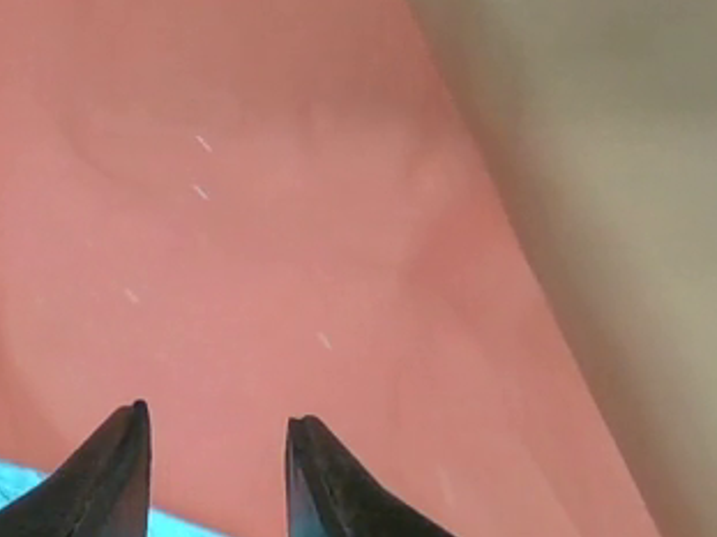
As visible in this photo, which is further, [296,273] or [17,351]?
[17,351]

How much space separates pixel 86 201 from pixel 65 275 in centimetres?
2.4

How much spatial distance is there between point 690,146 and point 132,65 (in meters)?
0.138

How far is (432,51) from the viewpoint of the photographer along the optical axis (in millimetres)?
223

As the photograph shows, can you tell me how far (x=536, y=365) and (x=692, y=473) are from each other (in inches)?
1.85

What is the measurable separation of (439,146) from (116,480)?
143 millimetres

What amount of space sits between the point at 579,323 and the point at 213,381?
100mm

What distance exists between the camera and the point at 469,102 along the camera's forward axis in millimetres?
225

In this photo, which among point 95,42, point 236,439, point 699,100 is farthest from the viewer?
point 236,439

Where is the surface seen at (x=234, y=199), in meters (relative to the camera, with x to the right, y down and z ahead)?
(-0.034, -0.018, 0.242)

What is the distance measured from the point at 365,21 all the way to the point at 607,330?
96 mm

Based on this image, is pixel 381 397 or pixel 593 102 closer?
pixel 593 102

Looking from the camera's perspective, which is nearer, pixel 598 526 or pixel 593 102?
pixel 593 102

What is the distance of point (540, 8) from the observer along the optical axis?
0.712 ft

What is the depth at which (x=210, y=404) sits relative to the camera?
0.849 feet

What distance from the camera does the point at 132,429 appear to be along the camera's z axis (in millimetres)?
128

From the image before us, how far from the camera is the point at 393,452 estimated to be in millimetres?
252

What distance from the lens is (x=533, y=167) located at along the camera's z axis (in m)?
0.226

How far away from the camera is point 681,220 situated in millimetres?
223

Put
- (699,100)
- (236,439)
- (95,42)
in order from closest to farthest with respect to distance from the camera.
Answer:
(699,100) < (95,42) < (236,439)

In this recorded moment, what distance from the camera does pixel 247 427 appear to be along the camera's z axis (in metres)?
0.258

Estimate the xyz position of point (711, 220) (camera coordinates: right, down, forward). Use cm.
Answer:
(8.0, -1.1, 22.2)

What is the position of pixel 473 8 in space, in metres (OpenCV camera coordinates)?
(0.026, -0.060, 0.219)
